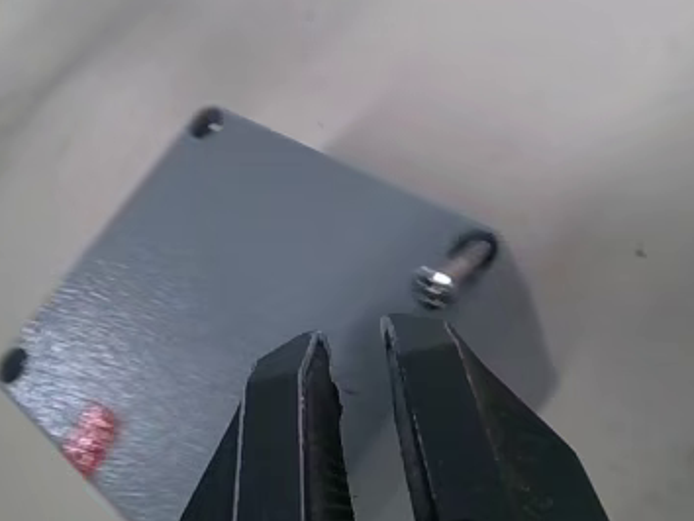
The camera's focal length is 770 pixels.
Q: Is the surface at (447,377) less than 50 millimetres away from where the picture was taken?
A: no
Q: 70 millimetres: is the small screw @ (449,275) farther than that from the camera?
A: yes
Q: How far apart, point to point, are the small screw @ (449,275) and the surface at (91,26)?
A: 229 millimetres
